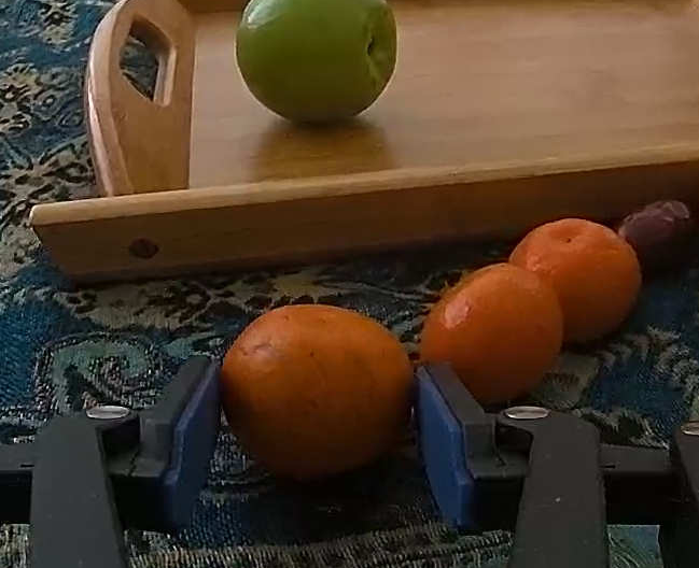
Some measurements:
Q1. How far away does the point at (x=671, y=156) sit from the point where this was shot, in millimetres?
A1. 226 mm

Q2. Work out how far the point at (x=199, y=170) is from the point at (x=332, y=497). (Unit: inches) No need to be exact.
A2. 6 in

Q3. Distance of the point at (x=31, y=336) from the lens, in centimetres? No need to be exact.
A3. 20 cm

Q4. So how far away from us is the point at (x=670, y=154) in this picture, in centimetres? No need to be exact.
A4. 23 cm

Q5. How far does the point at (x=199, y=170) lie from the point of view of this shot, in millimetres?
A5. 265 mm

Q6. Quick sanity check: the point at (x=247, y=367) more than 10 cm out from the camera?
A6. Yep

